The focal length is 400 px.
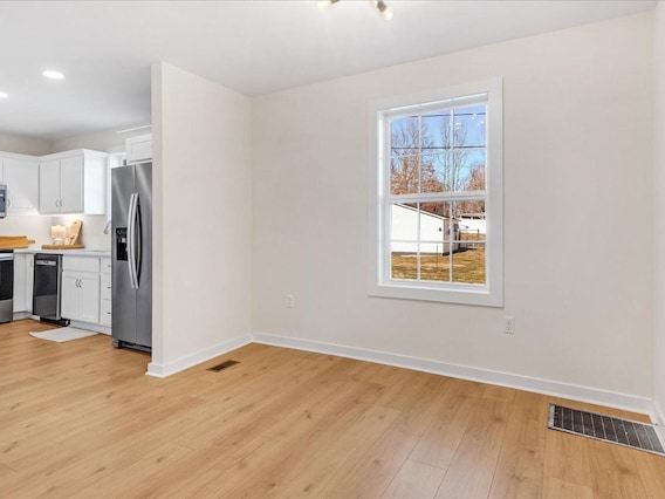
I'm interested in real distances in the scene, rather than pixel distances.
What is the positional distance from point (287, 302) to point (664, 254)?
2957 mm

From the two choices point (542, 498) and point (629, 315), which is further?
point (629, 315)

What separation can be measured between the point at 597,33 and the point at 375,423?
2.97 metres

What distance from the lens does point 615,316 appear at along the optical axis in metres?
2.77

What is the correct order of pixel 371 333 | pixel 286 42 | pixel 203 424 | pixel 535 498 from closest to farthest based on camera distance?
pixel 535 498 → pixel 203 424 → pixel 286 42 → pixel 371 333

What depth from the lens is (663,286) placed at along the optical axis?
2414mm

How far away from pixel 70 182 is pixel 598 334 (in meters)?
6.16

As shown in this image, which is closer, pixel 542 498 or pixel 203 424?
pixel 542 498

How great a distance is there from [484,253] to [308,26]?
7.08 feet

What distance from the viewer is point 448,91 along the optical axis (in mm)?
3268

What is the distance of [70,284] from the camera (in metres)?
4.82

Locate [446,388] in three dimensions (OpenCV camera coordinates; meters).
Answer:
(0.84, 1.03, 3.03)

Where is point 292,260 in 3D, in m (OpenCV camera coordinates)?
(-0.41, 0.11, 4.05)

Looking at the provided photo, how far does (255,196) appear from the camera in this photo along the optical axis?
13.9 feet

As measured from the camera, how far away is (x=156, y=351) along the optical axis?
10.8 ft

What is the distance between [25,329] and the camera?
4.77 meters

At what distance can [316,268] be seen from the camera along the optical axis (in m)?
3.92

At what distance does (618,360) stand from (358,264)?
78.8 inches

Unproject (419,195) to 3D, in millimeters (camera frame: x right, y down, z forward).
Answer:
(749, -471, 3516)

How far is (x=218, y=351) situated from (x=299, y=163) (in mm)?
1977

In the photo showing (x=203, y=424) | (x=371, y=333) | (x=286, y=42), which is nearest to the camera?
(x=203, y=424)

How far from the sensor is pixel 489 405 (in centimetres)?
274

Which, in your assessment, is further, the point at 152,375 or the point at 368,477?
the point at 152,375
